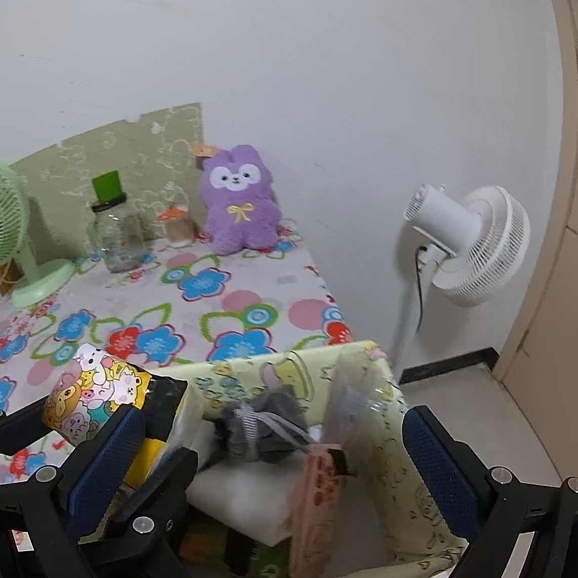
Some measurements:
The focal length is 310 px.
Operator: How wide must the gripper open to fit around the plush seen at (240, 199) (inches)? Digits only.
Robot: 5.3
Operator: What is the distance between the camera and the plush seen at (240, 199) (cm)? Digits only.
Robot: 51.9
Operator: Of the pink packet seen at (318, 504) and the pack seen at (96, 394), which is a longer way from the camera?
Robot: pink packet
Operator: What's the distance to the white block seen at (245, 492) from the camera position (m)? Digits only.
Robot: 0.164
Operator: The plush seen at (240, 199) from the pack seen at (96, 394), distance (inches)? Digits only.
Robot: 18.3
